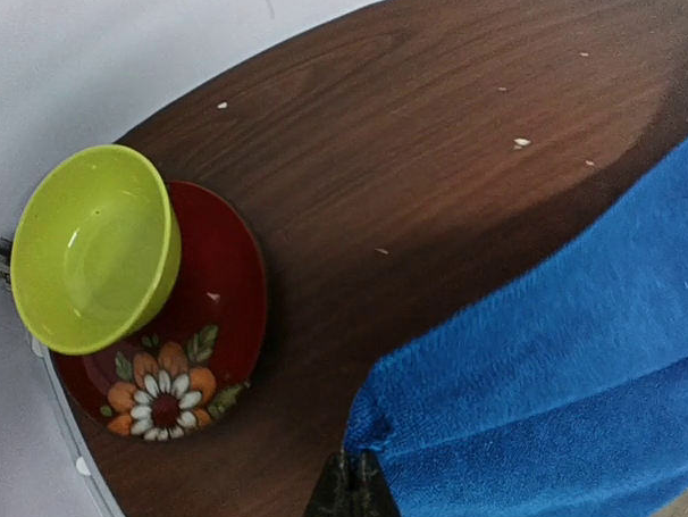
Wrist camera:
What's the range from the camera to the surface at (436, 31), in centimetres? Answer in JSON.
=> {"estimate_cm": 26.9}
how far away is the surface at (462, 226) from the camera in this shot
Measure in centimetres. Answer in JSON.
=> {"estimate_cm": 22.2}
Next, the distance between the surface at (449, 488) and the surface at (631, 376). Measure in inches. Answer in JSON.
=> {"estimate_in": 5.1}
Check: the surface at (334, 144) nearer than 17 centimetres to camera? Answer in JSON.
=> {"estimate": false}
